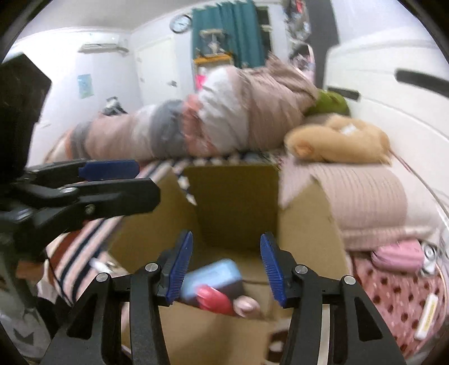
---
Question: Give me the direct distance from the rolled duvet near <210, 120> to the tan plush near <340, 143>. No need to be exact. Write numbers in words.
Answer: sixteen inches

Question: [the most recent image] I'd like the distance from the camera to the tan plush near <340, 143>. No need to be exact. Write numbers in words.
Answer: fourteen inches

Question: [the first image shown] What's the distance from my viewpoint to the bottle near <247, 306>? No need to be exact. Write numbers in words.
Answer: six inches

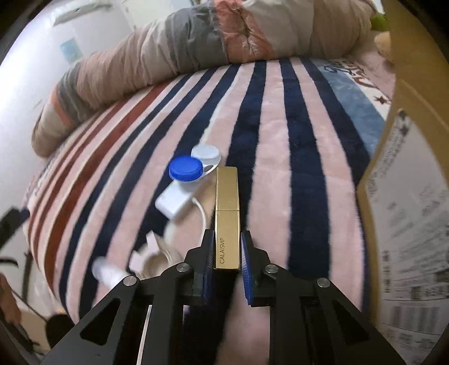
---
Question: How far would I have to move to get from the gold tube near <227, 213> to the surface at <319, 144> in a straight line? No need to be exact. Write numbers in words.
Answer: five inches

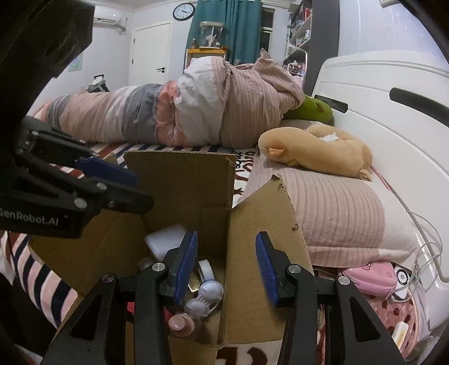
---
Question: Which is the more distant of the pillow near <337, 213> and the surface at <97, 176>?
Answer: the pillow near <337, 213>

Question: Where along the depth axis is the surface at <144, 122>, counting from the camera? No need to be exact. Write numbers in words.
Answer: twenty-two inches

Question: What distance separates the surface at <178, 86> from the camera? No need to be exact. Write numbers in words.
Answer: twenty inches

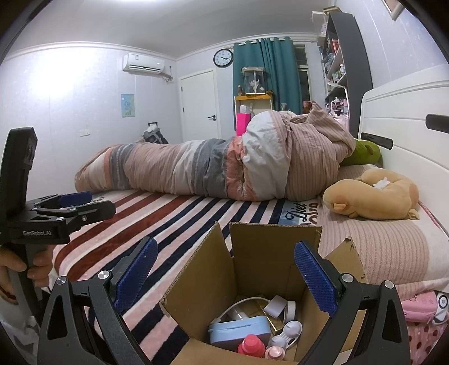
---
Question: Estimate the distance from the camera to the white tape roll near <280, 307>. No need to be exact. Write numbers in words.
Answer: nine inches

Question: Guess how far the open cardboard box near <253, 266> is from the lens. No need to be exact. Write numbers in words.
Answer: ten inches

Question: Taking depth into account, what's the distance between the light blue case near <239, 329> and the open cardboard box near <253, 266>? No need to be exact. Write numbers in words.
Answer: four inches

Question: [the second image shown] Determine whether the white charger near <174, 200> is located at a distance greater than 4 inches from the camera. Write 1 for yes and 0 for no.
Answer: 1

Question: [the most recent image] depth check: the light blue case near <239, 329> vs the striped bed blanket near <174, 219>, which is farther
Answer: the striped bed blanket

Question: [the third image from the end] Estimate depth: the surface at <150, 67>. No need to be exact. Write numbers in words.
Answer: fifteen inches

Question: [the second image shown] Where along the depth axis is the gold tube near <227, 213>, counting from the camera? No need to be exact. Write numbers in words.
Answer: five inches

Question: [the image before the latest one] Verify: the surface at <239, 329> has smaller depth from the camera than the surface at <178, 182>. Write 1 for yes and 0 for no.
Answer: 1

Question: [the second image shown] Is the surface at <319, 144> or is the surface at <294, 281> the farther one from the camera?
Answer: the surface at <319, 144>

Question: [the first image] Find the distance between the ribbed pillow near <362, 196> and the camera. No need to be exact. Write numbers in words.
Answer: nine inches

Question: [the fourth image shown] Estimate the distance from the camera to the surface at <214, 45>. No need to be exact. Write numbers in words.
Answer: ninety-nine inches

